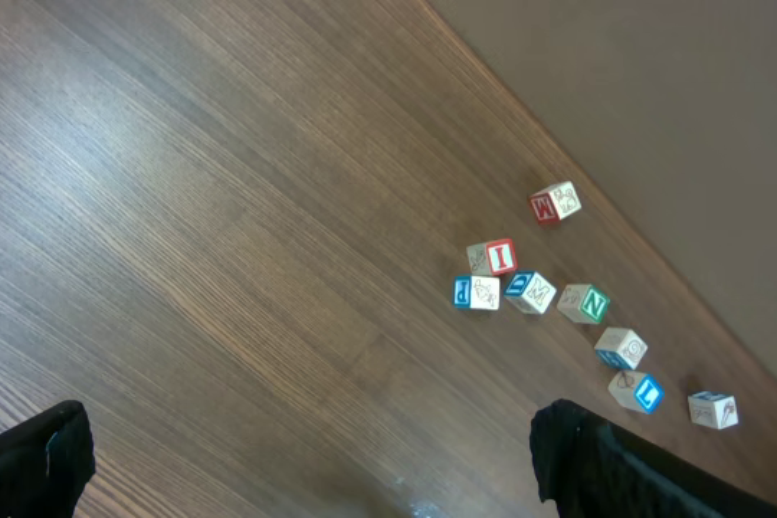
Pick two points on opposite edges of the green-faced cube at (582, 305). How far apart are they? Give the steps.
Actual span: about 4.2 cm
Edge pixels: (574, 322), (592, 286)
Span in pixels = sqrt((592 - 574)^2 + (322 - 286)^2) = 40 px
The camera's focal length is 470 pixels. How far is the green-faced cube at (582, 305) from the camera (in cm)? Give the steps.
Distance from the camera = focal length * actual span / span in pixels = 470 * 4.2 / 40 = 49.4 cm
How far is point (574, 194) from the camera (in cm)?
46.6
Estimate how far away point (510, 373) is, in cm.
46.7
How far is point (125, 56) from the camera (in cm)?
39.2
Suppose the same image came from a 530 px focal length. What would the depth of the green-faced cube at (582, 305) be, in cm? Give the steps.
Distance from the camera = focal length * actual span / span in pixels = 530 * 4.2 / 40 = 55.6 cm
